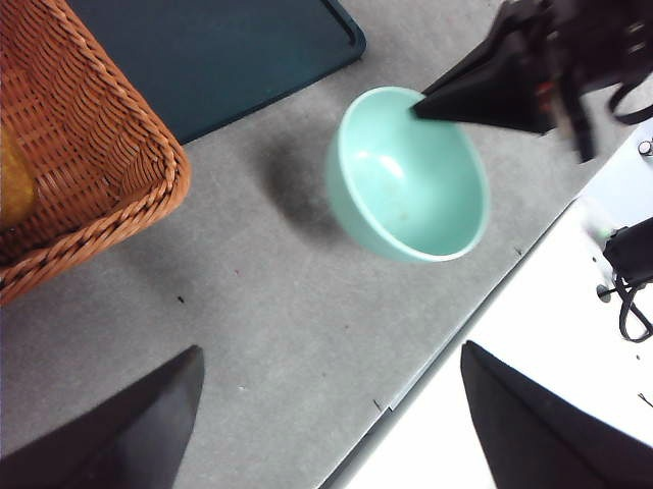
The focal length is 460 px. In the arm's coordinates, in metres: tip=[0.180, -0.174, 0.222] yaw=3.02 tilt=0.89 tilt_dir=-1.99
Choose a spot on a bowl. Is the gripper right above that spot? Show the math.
Bowl: pixel (407, 173)
Spot straight below the gripper: (225, 431)
Gap right in the image ~ 0.117 m
Gap up in the image ~ 0.194 m
Image right, in the arm's axes = (cos(yaw), sin(yaw)) = (cos(3.02), sin(3.02)) = (-0.993, 0.121)
Image up, in the arm's axes = (-sin(yaw), cos(yaw)) = (-0.121, -0.993)
Move = gap right * image right + gap up * image up = 0.117 * (-0.993, 0.121) + 0.194 * (-0.121, -0.993) = (-0.140, -0.178) m
Goal = tip + move = (0.180, -0.174) + (-0.140, -0.178) = (0.040, -0.352) m
Distance to move = sqrt((-0.140)**2 + (-0.178)**2) = 0.226 m
Lined up (within 0.02 m)? 0.226 >= 0.02, so no
